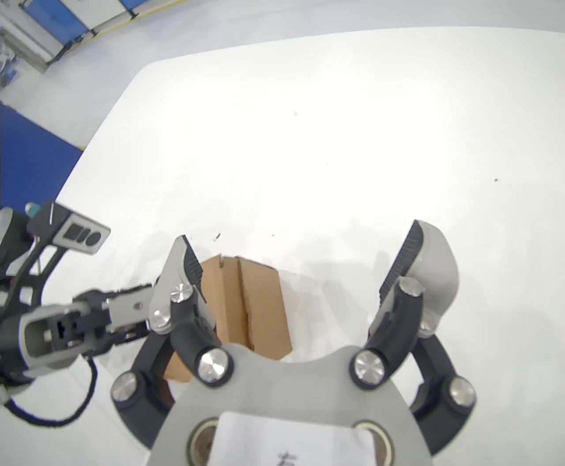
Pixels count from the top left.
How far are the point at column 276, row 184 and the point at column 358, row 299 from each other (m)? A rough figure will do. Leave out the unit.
0.16

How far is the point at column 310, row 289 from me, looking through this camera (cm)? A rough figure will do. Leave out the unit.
22

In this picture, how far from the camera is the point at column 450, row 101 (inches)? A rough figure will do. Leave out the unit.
10

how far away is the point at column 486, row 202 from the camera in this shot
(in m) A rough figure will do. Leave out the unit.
0.20

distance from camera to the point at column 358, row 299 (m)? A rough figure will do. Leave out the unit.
0.20

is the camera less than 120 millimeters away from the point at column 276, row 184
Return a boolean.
false

